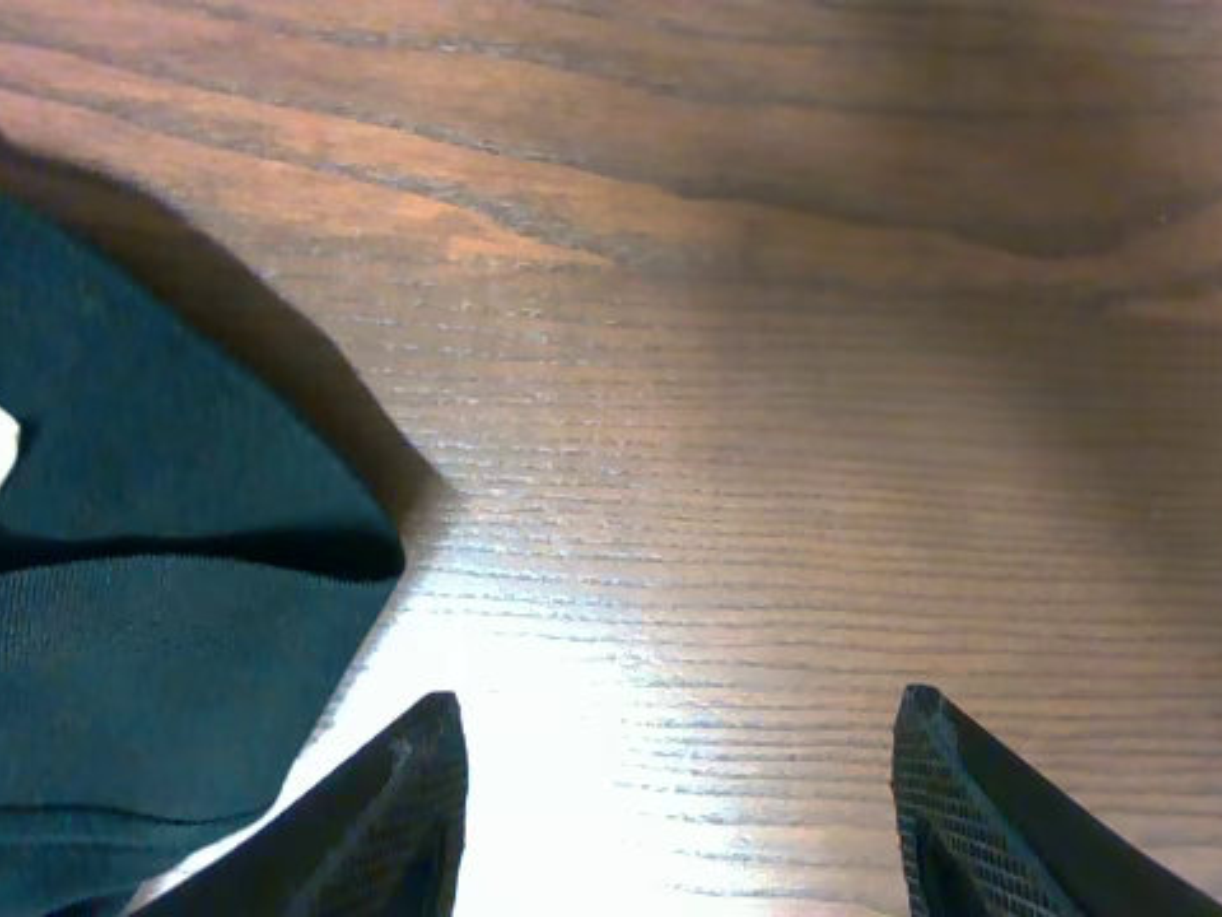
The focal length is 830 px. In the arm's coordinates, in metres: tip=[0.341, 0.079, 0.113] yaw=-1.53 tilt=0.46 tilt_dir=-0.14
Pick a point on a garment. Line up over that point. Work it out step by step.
Garment: at (113, 648)
Going straight down, the gripper lands at: (635, 596)
Offset right in the image ≈ -0.110 m
Offset up in the image ≈ -0.005 m
Image right, in the arm's axes = (cos(yaw), sin(yaw)) = (cos(-1.53), sin(-1.53)) = (0.041, -0.999)
Image up, in the arm's axes = (-sin(yaw), cos(yaw)) = (0.999, 0.041)
Move = offset right · image right + offset up · image up = -0.110 · (0.041, -0.999) + (-0.005) · (0.999, 0.041) = (-0.010, 0.110) m
Goal = tip + move = (0.341, 0.079) + (-0.010, 0.110) = (0.331, 0.189) m
Length of the move = √((-0.010)² + 0.110²) = 0.110 m
Lined up already (within 0.02 m)? 0.110 ≥ 0.02, so no
